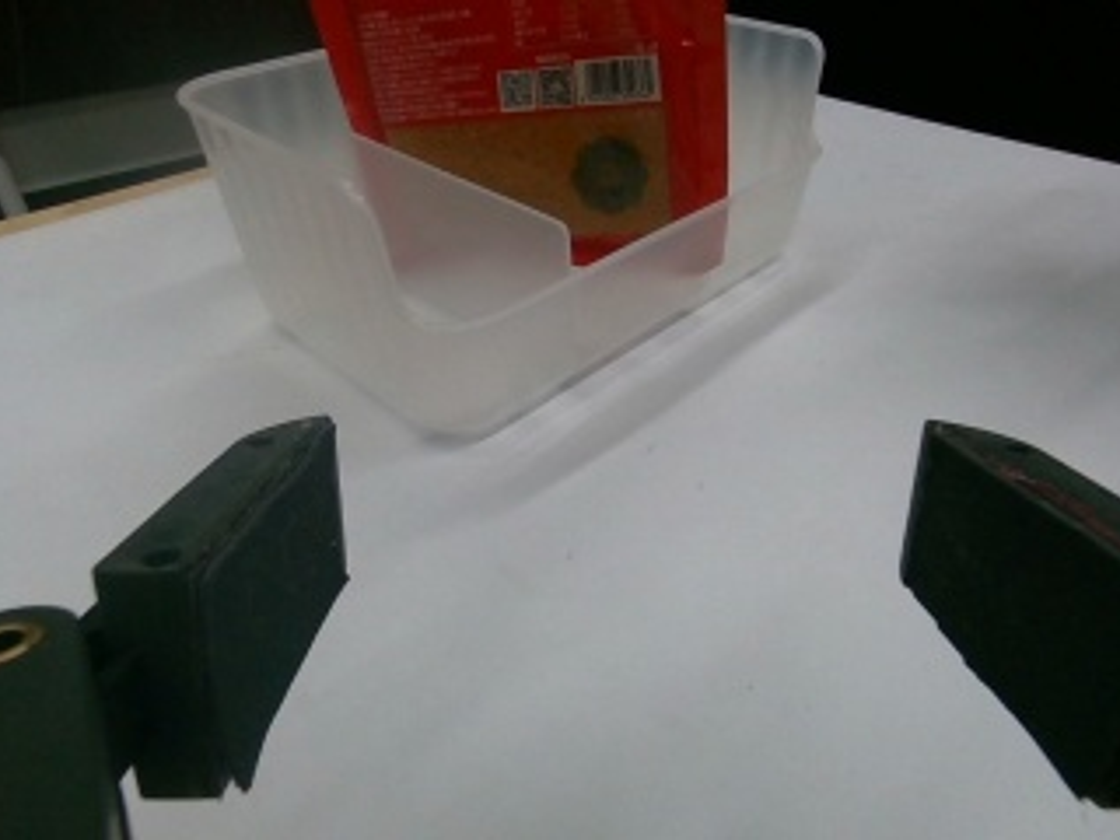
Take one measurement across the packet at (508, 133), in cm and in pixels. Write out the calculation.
Real span: about 14.5 cm
Edges: (362, 133), (726, 133)
Apparent span = 726 - 362 = 364 px
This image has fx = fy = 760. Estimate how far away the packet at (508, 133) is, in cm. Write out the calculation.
Distance from the camera = focal length * real span / apparent span = 760 * 14.5 / 364 = 30.3 cm
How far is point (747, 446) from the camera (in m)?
0.260
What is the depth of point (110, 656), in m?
0.064
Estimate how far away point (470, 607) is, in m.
0.208
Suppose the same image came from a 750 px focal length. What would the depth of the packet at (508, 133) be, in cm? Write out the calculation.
Distance from the camera = focal length * real span / apparent span = 750 * 14.5 / 364 = 29.9 cm
